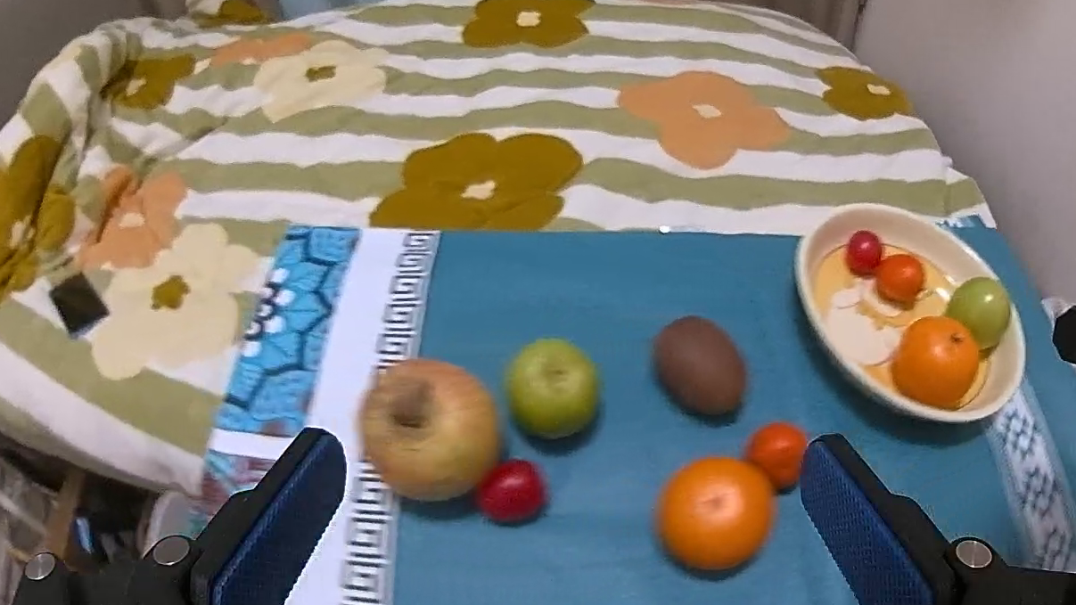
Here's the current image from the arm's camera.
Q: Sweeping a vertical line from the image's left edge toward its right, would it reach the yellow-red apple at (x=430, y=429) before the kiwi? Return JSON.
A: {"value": "yes"}
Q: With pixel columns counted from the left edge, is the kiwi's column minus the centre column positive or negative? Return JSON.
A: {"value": "positive"}
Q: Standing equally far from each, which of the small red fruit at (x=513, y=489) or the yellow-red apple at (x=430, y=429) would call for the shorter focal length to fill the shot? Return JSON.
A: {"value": "the yellow-red apple"}
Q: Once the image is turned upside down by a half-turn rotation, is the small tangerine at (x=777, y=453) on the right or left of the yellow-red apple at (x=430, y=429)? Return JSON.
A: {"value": "left"}
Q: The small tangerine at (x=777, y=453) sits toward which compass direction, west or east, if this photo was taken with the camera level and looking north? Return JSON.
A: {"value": "east"}
